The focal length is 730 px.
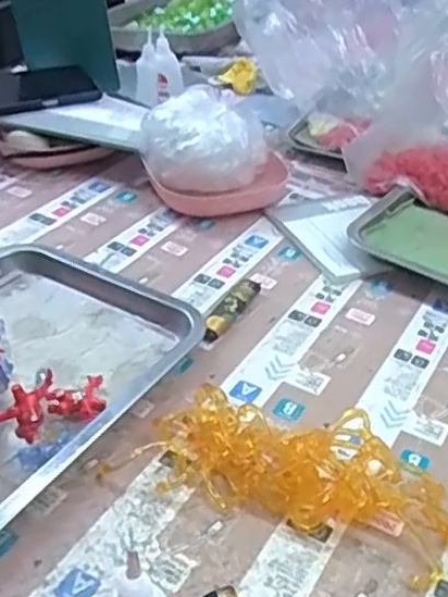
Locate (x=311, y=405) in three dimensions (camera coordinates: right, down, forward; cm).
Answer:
(6.4, 7.8, 53.0)

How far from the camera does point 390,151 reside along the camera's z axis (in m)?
0.78

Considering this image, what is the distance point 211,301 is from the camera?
0.61m

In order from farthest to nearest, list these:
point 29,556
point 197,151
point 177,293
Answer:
point 197,151 → point 177,293 → point 29,556

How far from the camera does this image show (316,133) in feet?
2.87

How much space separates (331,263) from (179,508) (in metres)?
0.30

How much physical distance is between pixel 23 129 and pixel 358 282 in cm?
39.6

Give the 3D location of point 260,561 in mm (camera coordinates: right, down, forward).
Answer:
(21, 154, 421)

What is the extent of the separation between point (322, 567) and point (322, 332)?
21.9cm

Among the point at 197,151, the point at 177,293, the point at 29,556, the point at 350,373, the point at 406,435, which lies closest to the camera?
the point at 29,556

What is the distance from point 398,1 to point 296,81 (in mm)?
162

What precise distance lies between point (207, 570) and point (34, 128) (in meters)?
0.54

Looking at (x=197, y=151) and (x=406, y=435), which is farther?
(x=197, y=151)

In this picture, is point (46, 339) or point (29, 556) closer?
point (29, 556)

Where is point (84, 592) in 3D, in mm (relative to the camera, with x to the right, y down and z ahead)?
(-77, 163, 404)

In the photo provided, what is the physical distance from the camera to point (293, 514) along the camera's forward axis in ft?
1.44

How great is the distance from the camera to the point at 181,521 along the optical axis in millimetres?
442

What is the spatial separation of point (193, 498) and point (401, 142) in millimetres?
485

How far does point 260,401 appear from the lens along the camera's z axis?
534 millimetres

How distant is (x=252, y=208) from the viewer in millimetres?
743

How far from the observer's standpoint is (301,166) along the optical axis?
0.82 meters

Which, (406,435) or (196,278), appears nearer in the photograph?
(406,435)

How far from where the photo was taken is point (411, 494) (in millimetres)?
453
